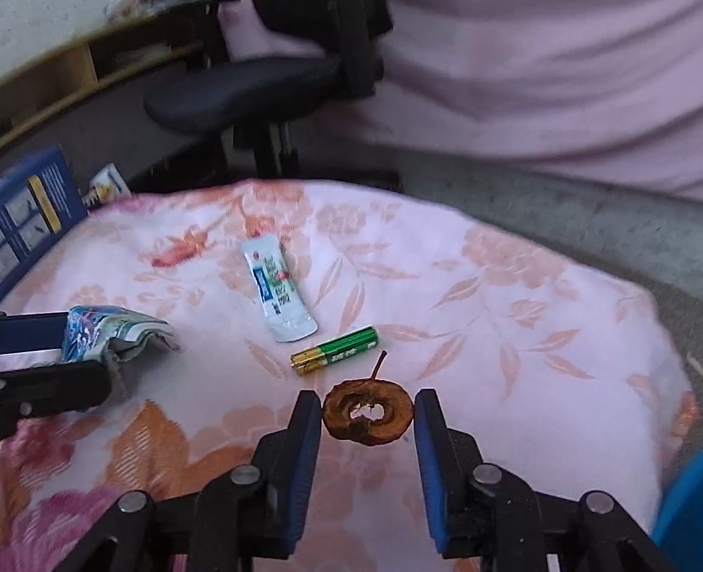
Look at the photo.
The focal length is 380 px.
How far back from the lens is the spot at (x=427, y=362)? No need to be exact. Its depth is about 0.16 m.
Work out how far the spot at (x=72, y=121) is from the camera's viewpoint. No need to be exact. I'd estimate 0.87 m.
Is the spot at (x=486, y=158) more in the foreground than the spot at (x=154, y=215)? Nope
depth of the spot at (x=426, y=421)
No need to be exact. That's 0.10 m.
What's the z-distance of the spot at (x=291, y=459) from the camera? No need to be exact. About 0.08 m from the camera.
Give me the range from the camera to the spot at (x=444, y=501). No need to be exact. Maybe 0.07 m.
